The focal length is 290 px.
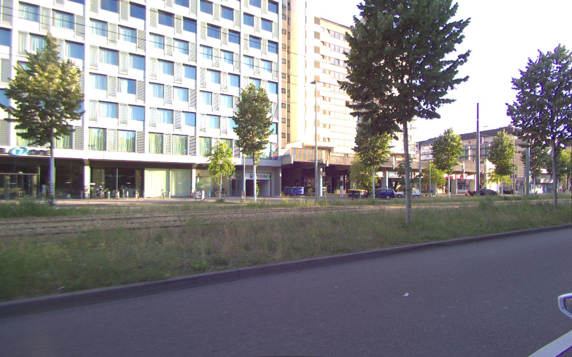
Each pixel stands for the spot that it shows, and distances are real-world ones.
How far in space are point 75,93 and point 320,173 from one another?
35.5 m

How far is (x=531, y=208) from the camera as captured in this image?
13540mm

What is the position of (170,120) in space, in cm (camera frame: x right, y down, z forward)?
(-1417, -696, 3542)

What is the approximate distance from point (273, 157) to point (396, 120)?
112ft

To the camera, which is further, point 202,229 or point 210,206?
point 210,206

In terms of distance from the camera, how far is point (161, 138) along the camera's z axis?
34899 mm

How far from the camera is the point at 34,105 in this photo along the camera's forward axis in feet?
44.2

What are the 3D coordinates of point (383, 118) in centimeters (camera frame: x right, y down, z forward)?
(304, -189, 932)

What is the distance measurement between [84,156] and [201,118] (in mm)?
13150

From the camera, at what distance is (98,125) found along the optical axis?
31.8 m

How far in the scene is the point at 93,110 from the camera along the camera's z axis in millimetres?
31286

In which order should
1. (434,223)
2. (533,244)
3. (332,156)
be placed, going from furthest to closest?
(332,156), (434,223), (533,244)

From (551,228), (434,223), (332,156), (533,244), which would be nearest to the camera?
(533,244)

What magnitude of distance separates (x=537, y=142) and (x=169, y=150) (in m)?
33.6

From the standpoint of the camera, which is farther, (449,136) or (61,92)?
(449,136)

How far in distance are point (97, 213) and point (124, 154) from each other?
23.8 meters

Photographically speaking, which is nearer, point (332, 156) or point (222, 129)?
point (222, 129)

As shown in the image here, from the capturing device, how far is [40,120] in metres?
13.6

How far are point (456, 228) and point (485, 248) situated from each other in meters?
1.63

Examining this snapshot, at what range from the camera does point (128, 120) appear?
108 ft

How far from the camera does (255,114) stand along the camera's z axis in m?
17.2

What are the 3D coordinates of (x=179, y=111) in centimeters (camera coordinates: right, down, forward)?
(-1335, -814, 3592)

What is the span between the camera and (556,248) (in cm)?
671
